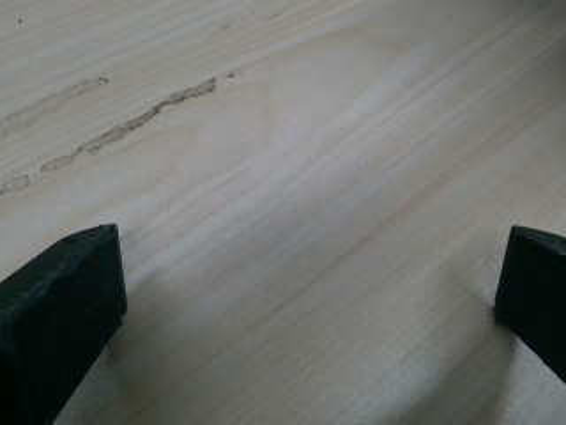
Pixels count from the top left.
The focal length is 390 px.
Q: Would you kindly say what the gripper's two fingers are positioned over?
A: The flat surface
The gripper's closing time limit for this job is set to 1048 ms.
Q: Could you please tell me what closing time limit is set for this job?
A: The closing time limit is set to 1048 ms.
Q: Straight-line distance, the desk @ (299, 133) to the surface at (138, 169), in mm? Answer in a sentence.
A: They're about 52 mm apart.
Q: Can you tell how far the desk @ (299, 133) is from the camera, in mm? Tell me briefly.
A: 126 mm.
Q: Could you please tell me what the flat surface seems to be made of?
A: Light-coloured wood
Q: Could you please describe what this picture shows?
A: Two dark gripper fingers reach in from the lower left and right over a pale wood-grain surface with some rough brownish marks at the upper left, and no objects are between them.
